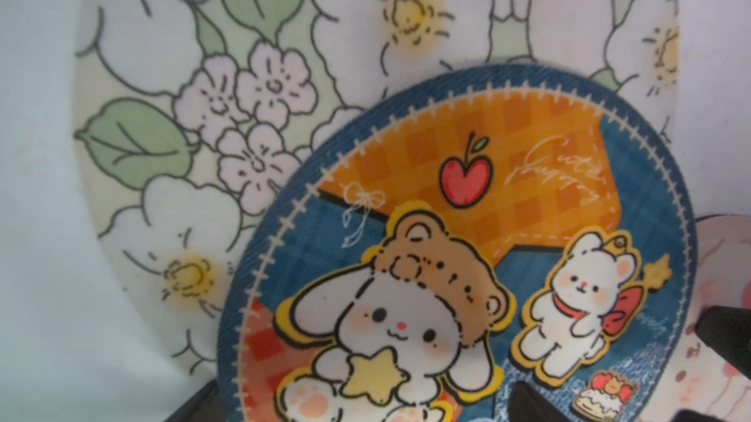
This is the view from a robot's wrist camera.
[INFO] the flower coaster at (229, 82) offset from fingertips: Left: 34 mm; up: 85 mm; forward: 15 mm.
